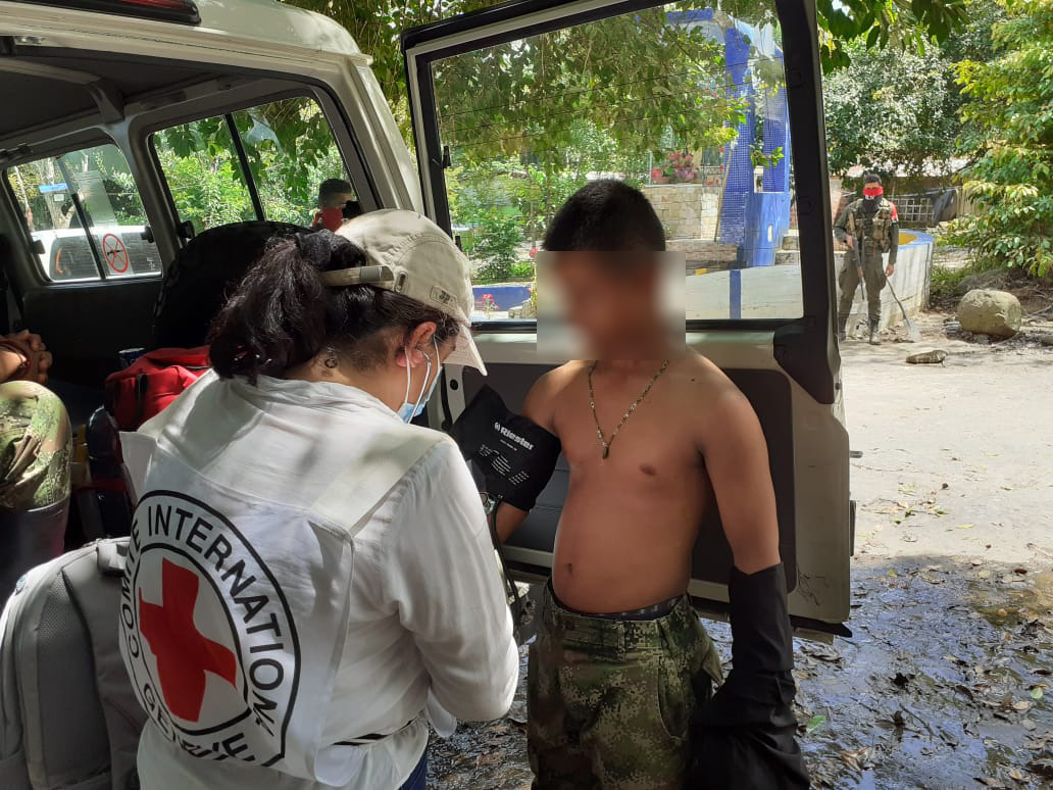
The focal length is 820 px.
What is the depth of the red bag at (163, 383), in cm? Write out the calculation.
Edges: (111, 416), (207, 346)
Physical size ~ 30.9 cm
Size in the image = sqrt((207 - 111)**2 + (416 - 346)**2) = 119 px
Distance = focal length * physical size / size in the image = 820 * 30.9 / 119 = 212.9 cm
